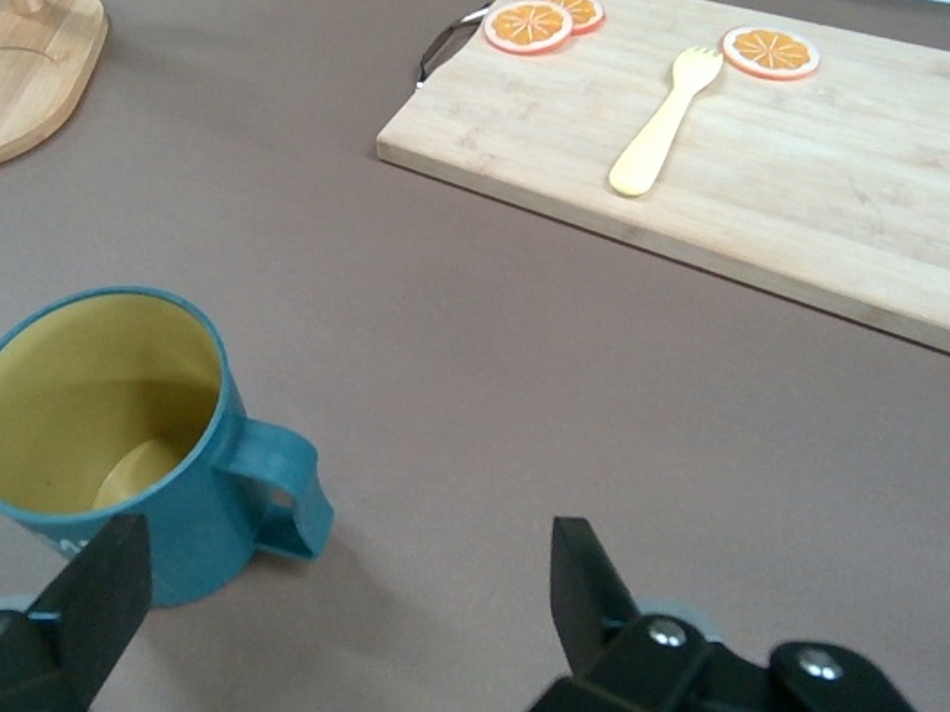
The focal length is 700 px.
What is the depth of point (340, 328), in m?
0.341
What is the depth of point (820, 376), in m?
0.313
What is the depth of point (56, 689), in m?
0.088
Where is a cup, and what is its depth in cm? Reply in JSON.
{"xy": [110, 439], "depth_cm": 28.5}
